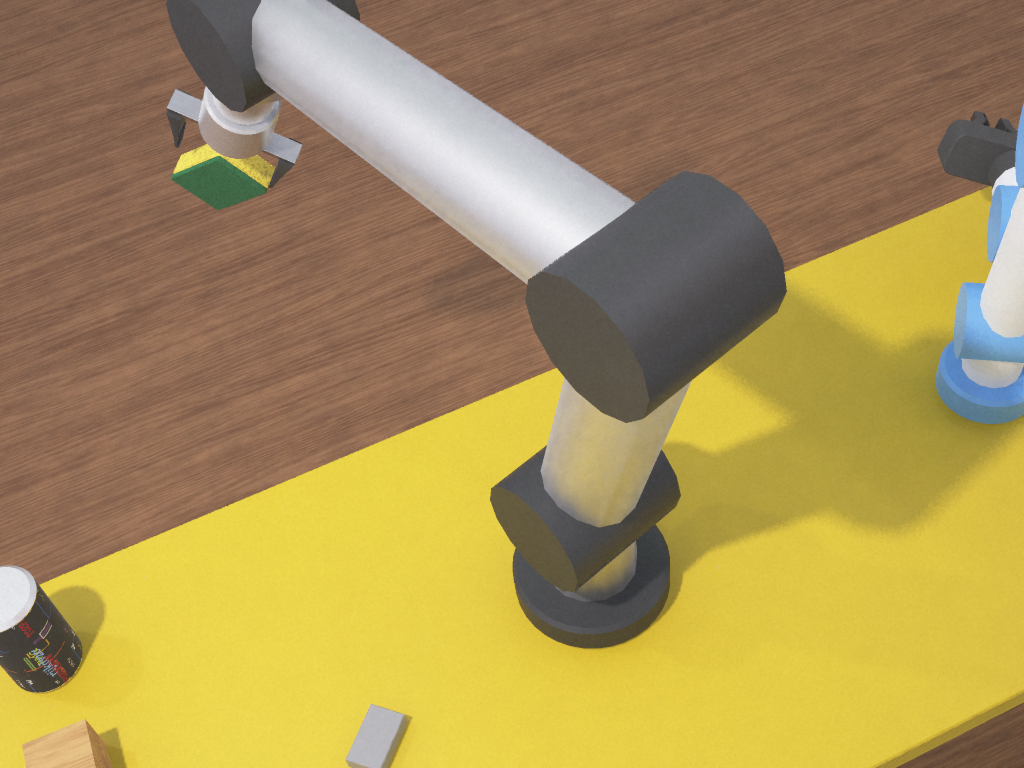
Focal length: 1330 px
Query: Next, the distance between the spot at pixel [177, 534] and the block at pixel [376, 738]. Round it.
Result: 0.3 m.
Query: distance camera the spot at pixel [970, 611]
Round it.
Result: 1.2 m.
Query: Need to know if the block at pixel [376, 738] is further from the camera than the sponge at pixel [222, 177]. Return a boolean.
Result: False
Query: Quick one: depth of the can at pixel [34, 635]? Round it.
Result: 1.1 m.
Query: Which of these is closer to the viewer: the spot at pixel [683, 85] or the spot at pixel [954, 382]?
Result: The spot at pixel [954, 382].
